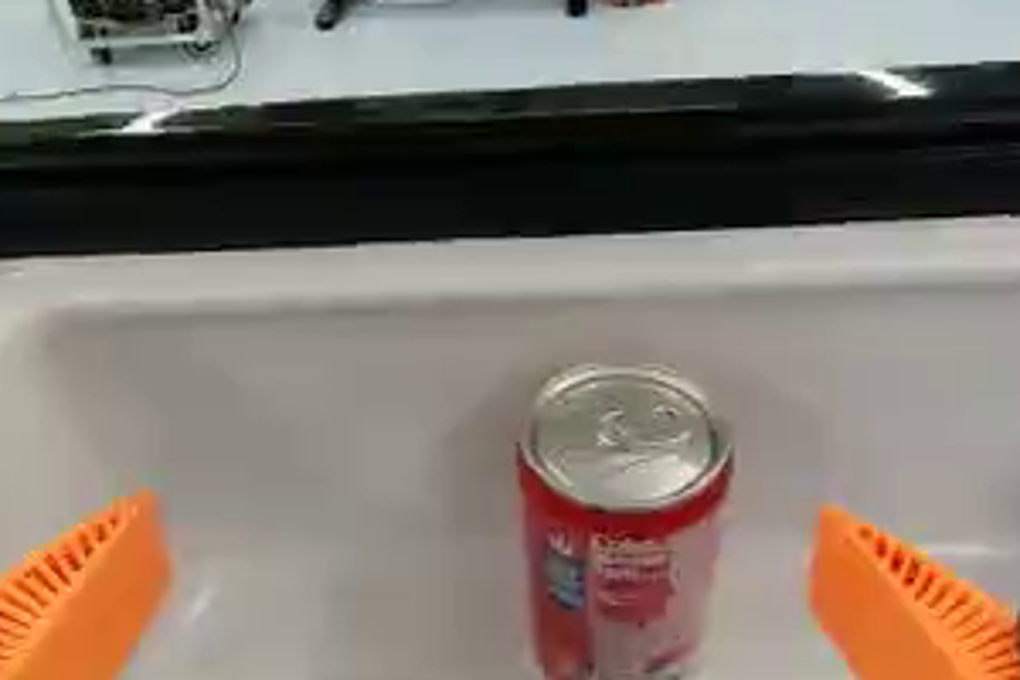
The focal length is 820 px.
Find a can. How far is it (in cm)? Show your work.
Location: (620, 450)
Edge pixels: (525, 525), (719, 525)
Span in pixels = 719 - 525 = 194 px
True span ≈ 4.9 cm
Distance from the camera = focal length × true span / span in pixels = 820 × 4.9 / 194 = 20.7 cm
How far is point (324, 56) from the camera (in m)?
2.549
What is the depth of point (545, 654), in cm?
24.4
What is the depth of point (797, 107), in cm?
18.6
